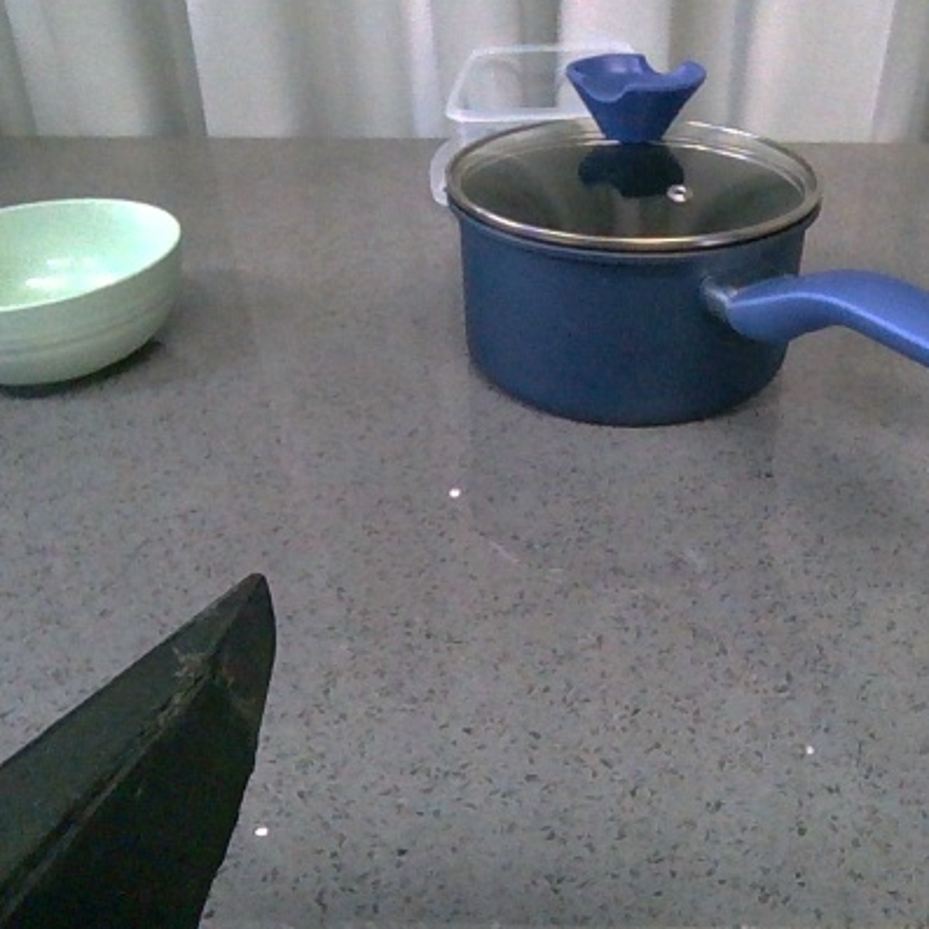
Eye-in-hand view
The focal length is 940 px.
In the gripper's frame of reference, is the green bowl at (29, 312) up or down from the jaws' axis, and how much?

96 mm down

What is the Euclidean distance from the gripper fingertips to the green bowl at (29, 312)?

376 mm

